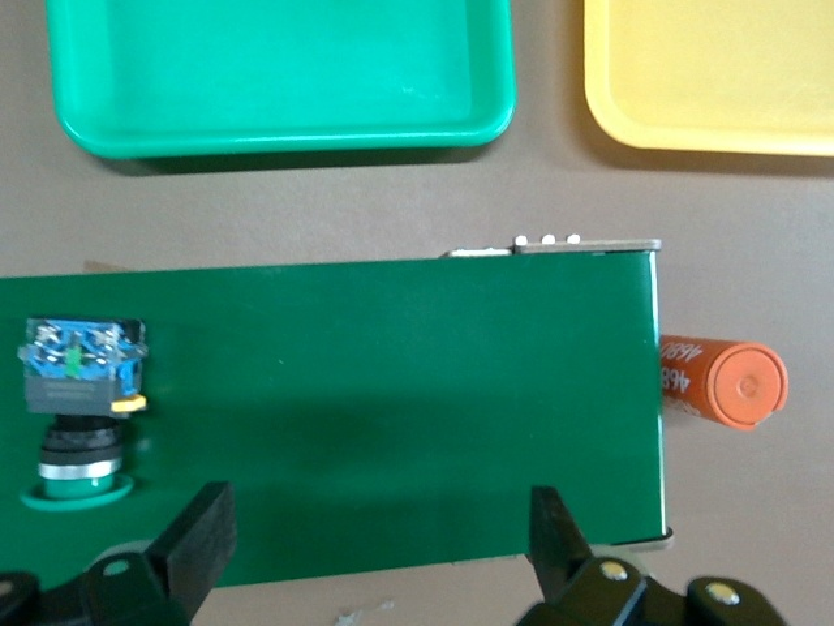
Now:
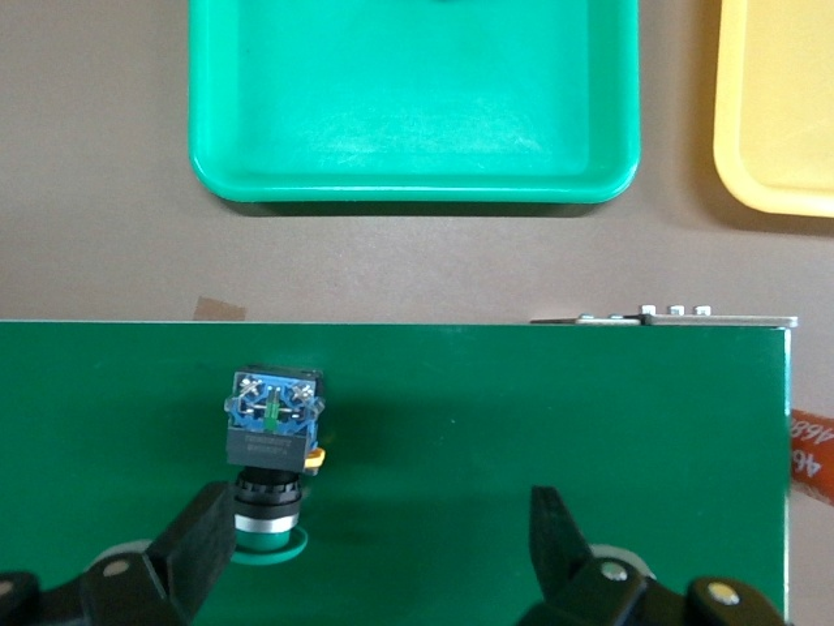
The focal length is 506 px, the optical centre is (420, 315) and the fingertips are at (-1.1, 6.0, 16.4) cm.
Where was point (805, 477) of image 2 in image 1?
[679, 393]
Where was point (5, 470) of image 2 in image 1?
out of view
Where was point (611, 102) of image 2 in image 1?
[487, 46]
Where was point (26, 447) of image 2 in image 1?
out of view
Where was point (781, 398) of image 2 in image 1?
[649, 321]
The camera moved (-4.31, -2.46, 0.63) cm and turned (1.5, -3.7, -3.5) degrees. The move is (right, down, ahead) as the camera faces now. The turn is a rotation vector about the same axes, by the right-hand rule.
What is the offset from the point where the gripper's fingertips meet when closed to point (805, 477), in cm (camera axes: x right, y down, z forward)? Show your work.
In image 1: (679, 393)
Lens distortion: small
With the camera's turn undone = (679, 393) rotated by (-1.5, 3.7, 3.5) degrees = (717, 427)
Disparity in x = 717 - 805 = -88 px
Pixels from centre = 717 - 420 = 297 px
Depth = (focal length * move right - pixels from centre * move ahead) / disparity = (506 * (-4.31) - 297 * 0.63) / (-88) = (-2180.86 - 187.11) / (-88) = -2367.97 / (-88) = 26.9 cm
Right of the camera: about 20.8 cm
Down from the camera: about 8.8 cm
Offset = (right, down, depth) - fingertips = (20.8, 8.8, 26.9) - (-1.1, 6.0, 16.4) = (21.9, 2.8, 10.5) cm
Is that point where the fingertips would close? no
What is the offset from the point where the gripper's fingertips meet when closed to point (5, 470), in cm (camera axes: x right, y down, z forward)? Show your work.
In image 1: out of view, so can't triangulate
Depth: about 22.1 cm
Right of the camera: about -18.3 cm
Down from the camera: about 6.8 cm
Offset = (right, down, depth) - fingertips = (-18.3, 6.8, 22.1) - (-1.1, 6.0, 16.4) = (-17.2, 0.8, 5.7) cm
Is that point where the fingertips would close? no
